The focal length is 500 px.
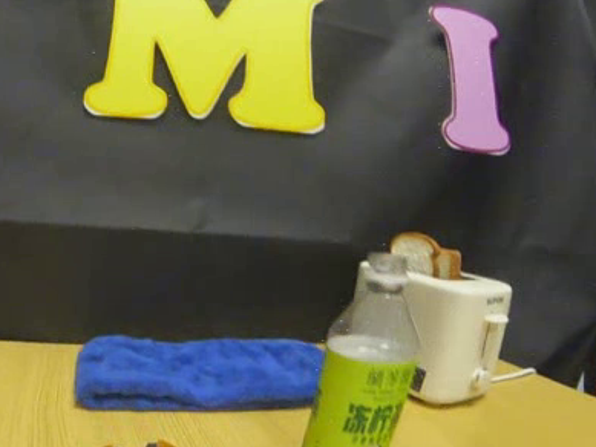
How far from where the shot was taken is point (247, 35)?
0.64 m

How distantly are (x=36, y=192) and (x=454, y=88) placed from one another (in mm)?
670

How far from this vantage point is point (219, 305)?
61.9 centimetres

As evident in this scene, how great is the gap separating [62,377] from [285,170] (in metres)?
0.41

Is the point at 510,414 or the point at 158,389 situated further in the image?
the point at 510,414

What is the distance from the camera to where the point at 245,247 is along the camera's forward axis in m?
0.62

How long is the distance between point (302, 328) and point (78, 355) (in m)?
0.31

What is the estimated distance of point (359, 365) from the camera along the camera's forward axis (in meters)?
0.26

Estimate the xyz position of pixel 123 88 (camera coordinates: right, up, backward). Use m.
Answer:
(-0.211, 0.200, -0.573)

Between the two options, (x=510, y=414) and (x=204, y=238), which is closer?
(x=510, y=414)

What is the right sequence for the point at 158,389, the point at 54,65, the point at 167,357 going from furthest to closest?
1. the point at 54,65
2. the point at 167,357
3. the point at 158,389

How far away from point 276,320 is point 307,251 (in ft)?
0.37

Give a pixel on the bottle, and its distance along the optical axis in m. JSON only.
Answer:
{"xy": [362, 411], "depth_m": 0.257}

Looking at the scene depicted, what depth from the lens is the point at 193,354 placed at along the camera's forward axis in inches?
20.18

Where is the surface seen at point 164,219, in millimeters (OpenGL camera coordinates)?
(-162, 6, -583)

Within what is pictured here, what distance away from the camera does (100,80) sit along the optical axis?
22.21 inches

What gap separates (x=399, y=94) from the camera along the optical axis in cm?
73.4

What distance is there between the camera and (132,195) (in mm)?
570
